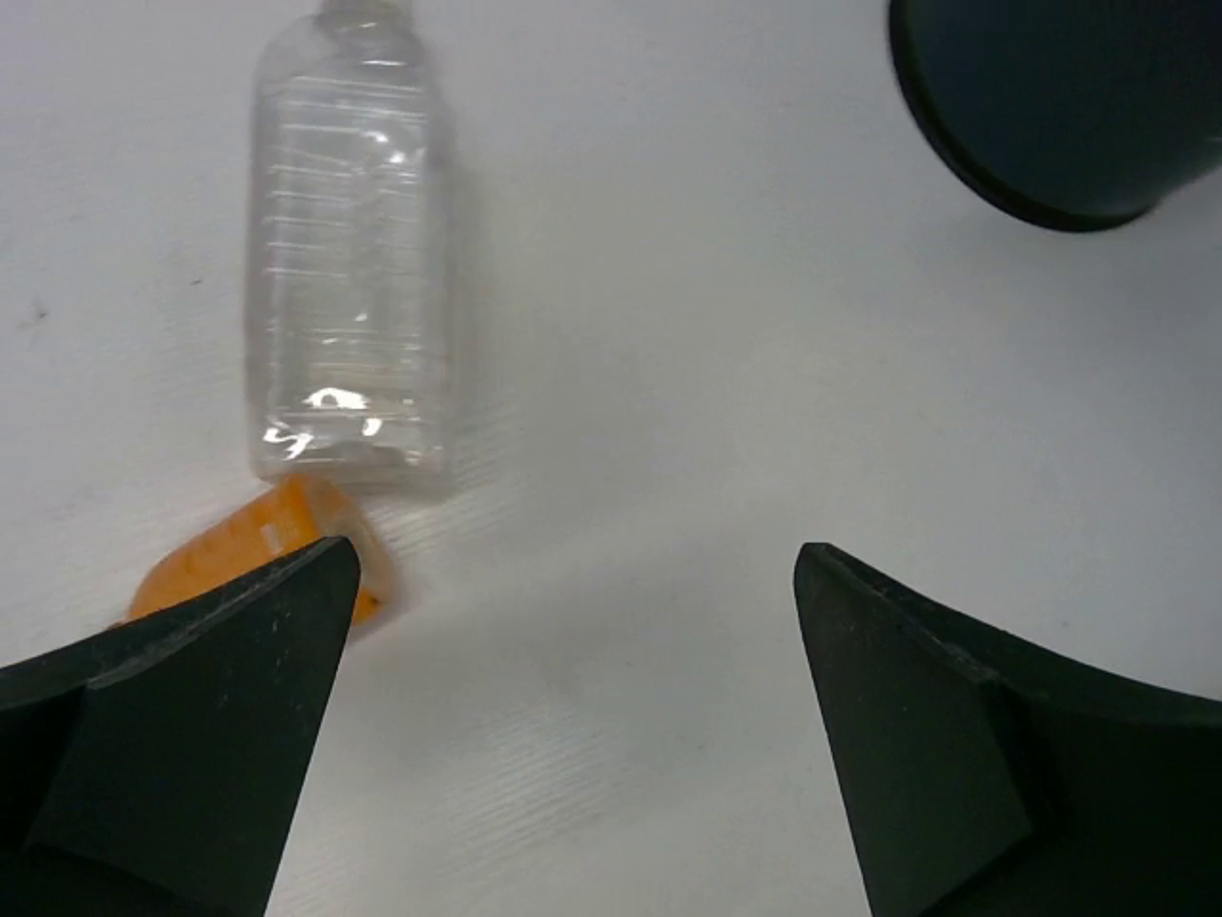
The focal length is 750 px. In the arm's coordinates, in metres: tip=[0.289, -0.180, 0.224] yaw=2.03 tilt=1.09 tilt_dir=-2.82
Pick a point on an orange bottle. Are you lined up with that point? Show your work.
Orange bottle: at (260, 545)
Spot straight below the gripper: (478, 586)
Offset right in the picture ≈ -0.084 m
Offset up in the picture ≈ 0.011 m
Picture right, in the arm's axes = (cos(yaw), sin(yaw)) = (cos(2.03), sin(2.03)) = (-0.443, 0.896)
Picture up, in the arm's axes = (-sin(yaw), cos(yaw)) = (-0.896, -0.443)
Move = offset right · picture right + offset up · picture up = -0.084 · (-0.443, 0.896) + 0.011 · (-0.896, -0.443) = (0.027, -0.080) m
New position = tip + move = (0.289, -0.180) + (0.027, -0.080) = (0.316, -0.260) m
Distance to move = √(0.027² + (-0.080)²) = 0.084 m
Lined up (within 0.02 m)? 0.084 ≥ 0.02, so no
